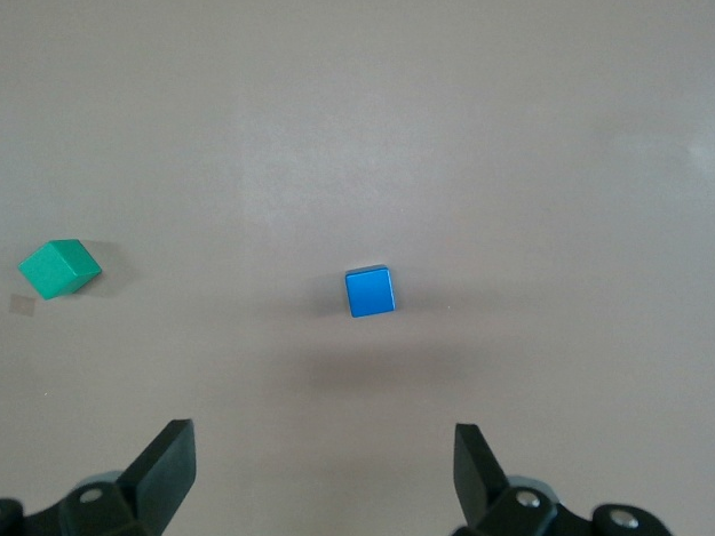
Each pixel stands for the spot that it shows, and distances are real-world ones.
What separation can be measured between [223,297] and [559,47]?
1.644ft

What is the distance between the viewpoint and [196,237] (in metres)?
0.537

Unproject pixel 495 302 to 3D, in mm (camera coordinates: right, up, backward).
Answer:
(172, -43, -550)

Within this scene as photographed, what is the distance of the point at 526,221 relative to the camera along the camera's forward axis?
0.539 metres

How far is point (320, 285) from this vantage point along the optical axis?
0.545 meters

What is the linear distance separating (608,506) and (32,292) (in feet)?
2.092

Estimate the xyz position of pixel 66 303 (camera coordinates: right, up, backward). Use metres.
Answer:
(-0.360, -0.044, -0.544)

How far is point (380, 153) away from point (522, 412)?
1.225 ft

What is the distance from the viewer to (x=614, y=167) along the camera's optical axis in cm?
53.3

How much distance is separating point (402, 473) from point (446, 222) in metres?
0.330

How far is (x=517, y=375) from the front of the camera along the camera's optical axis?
561 mm

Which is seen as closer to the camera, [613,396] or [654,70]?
[654,70]

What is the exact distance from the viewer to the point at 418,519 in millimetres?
581

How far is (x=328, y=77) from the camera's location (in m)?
0.518

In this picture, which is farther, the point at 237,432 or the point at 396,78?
the point at 237,432

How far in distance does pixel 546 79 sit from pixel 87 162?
555 millimetres

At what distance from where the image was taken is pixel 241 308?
54.7cm

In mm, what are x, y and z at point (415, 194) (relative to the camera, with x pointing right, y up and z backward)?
(70, 88, -534)

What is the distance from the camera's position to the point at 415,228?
0.539m

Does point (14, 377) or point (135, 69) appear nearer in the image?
point (135, 69)

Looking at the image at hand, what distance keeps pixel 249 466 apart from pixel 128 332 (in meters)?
0.232
